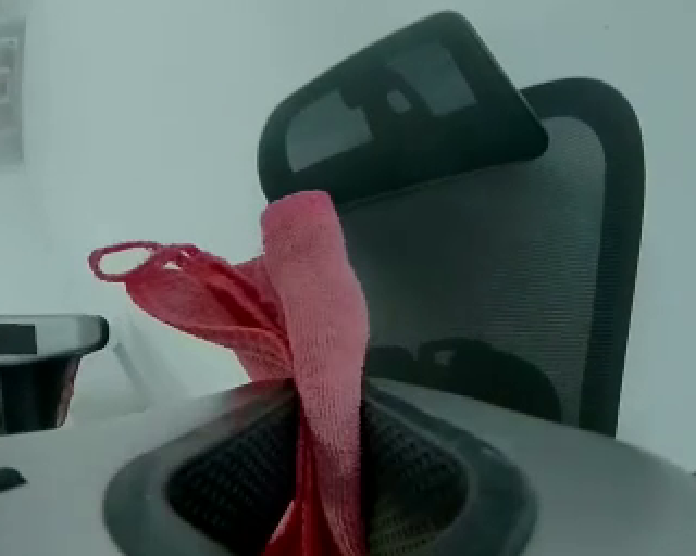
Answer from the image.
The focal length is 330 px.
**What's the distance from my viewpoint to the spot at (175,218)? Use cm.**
Around 77.7 centimetres.

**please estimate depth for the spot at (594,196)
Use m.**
0.282 metres from the camera.

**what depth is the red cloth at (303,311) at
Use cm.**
Looks like 9.4 centimetres.

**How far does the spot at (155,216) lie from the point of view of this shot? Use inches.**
32.0 inches, roughly.

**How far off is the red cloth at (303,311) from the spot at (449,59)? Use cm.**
The distance is about 29.5 centimetres.

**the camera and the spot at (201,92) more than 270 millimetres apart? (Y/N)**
Y

